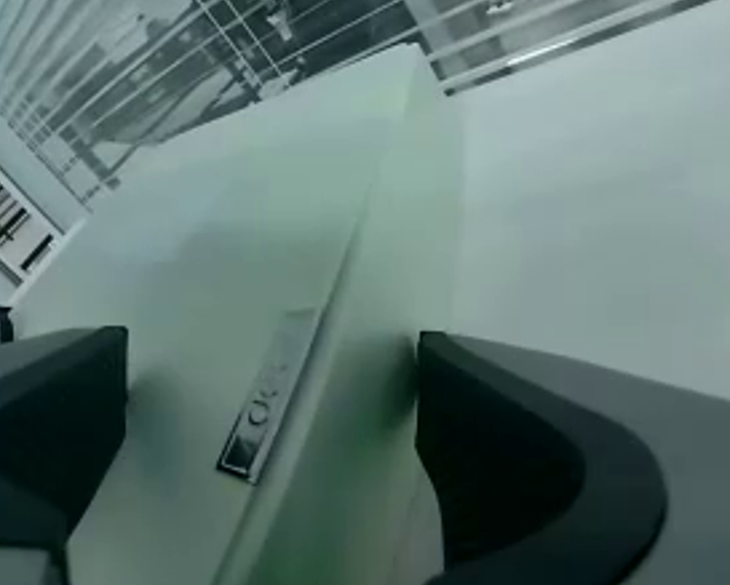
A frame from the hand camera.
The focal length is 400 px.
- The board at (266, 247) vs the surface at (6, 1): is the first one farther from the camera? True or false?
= false
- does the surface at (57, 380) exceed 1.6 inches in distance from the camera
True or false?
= true
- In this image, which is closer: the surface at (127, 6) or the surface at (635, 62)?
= surface at (635, 62)
